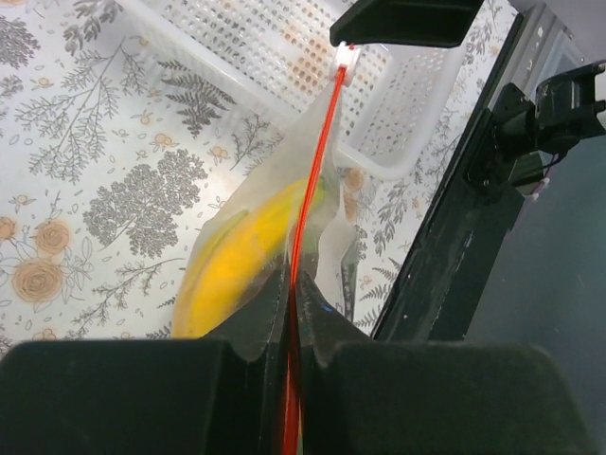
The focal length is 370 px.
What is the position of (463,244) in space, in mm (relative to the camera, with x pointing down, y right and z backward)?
(18, 236, -520)

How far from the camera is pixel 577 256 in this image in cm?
60.4

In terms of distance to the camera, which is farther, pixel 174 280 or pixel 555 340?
pixel 555 340

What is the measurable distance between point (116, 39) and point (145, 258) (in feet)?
0.761

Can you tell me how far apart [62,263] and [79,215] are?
0.154 feet

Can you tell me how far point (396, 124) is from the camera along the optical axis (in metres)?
0.429

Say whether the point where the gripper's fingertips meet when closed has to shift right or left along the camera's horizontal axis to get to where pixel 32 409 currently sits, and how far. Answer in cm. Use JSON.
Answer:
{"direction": "left", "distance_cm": 2.0}

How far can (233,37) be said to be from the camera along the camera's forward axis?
1.415ft

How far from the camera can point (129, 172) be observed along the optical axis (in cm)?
37.6

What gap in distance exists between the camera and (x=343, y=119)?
0.472 m

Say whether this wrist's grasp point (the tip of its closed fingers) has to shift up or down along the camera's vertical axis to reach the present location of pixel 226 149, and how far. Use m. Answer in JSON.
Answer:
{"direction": "up", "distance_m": 0.109}

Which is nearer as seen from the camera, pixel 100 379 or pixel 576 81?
pixel 100 379

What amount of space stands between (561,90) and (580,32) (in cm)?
33.6

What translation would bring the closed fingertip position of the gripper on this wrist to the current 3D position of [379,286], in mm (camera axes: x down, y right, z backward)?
(51, 106, -314)

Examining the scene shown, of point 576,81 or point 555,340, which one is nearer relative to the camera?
point 576,81

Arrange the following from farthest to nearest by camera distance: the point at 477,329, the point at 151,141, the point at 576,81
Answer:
the point at 477,329 → the point at 576,81 → the point at 151,141

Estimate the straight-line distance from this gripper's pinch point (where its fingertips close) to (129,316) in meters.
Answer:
0.273

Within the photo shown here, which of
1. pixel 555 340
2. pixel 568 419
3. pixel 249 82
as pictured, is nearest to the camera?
pixel 568 419

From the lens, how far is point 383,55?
50.9 centimetres

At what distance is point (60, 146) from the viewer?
1.167 feet

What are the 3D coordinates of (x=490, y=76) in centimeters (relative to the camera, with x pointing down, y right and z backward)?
(-24.5, 31.0, -58.3)

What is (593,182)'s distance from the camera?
64.0 centimetres

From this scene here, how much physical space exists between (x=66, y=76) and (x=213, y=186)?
0.585 feet

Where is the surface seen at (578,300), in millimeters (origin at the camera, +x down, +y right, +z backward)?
(111, 457, -592)

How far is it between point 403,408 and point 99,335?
1.258 feet

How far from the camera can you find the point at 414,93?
435mm

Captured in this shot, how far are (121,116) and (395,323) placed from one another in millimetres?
394
